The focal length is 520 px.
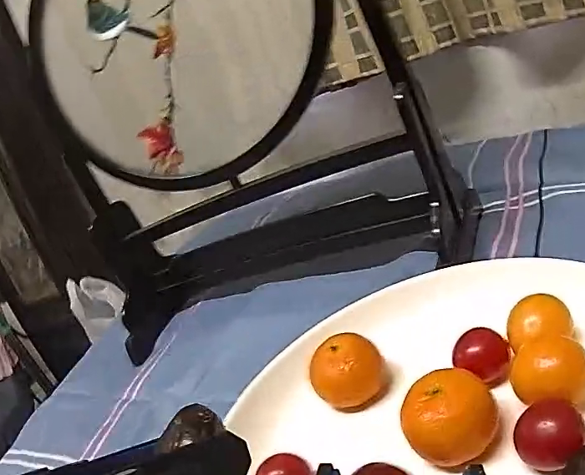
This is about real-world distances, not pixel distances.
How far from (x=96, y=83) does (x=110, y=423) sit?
309 mm

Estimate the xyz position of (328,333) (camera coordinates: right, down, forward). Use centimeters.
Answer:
(2.3, 6.1, 32.2)

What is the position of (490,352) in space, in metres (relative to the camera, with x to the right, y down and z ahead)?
(0.099, 0.057, 0.240)

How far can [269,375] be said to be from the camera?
30.5cm

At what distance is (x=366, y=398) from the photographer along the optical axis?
27.4 cm

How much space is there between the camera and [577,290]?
248 mm

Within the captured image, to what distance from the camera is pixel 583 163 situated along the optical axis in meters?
0.431

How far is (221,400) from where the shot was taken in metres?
0.369

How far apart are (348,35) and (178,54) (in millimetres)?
564

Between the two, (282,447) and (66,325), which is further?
(66,325)

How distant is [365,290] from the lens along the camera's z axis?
414 mm

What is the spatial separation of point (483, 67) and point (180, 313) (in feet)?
2.532

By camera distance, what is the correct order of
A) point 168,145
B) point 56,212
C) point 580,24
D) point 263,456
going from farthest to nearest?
1. point 56,212
2. point 580,24
3. point 168,145
4. point 263,456

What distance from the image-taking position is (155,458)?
0.472 ft

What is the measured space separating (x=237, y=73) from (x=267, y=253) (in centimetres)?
16.7

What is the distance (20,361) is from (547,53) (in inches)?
77.31

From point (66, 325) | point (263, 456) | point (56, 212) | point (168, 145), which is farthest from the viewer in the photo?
point (66, 325)

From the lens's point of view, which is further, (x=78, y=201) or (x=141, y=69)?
(x=78, y=201)

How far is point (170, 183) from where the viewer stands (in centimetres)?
47.4

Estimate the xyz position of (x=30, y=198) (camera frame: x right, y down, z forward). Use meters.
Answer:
(-0.819, -0.159, 1.460)

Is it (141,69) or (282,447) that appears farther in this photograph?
(141,69)

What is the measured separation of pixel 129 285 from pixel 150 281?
27 millimetres

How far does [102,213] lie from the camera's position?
1.753 feet
